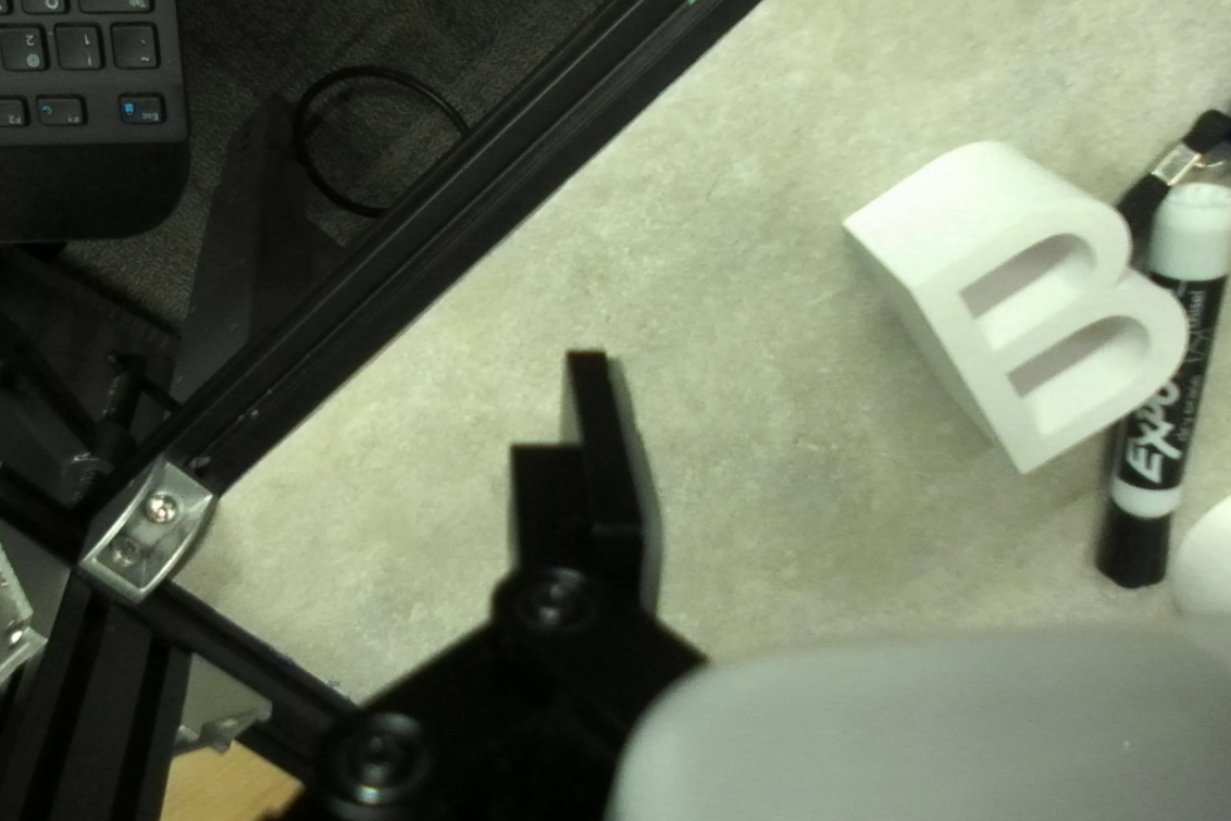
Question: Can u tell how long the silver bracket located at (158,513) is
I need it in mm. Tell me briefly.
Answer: Estimated 38 mm.

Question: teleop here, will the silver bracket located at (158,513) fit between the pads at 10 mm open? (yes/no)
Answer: No.

